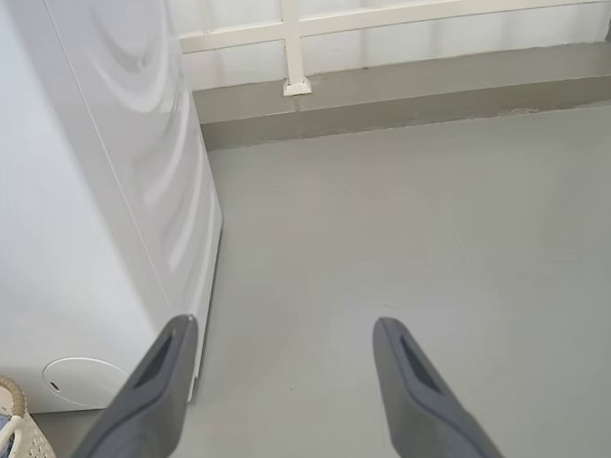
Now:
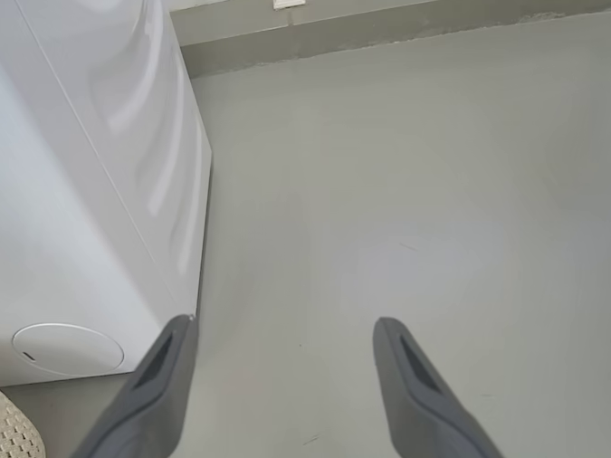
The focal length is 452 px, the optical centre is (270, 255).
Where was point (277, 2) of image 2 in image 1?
[286, 90]
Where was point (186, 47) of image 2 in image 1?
[206, 125]
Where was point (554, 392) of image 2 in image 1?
[510, 440]
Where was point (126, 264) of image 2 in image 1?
[148, 309]
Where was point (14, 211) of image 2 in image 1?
[66, 261]
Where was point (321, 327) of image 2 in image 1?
[311, 375]
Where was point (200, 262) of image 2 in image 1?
[207, 313]
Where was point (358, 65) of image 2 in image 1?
[356, 146]
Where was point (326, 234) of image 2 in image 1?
[319, 294]
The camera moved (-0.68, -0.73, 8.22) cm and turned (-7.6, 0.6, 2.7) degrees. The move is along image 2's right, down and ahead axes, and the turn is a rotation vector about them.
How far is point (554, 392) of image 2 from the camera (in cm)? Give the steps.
In image 1: (510, 440)
Lens distortion: small
Corrected for the turn = (510, 440) rotated by (7.6, -0.6, -2.7) degrees = (501, 362)
Shift in x = 501 - 554 = -53 px
Pixels from centre = 501 - 270 = 231 px
Depth = (focal length · move right - pixels from centre · move ahead) / shift = (452 · (-0.68) - 231 · 8.22) / (-53) = (-307.36 - 1898.82) / (-53) = -2206.18 / (-53) = 41.6 cm
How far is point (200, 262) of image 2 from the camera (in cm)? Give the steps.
In image 1: (207, 313)
Lens distortion: small
Corrected for the turn = (207, 313) rotated by (7.6, -0.6, -2.7) degrees = (204, 256)
Shift in y = 256 - 262 = -6 px, too small to triangulate
Estimated depth ≈ 59.3 cm
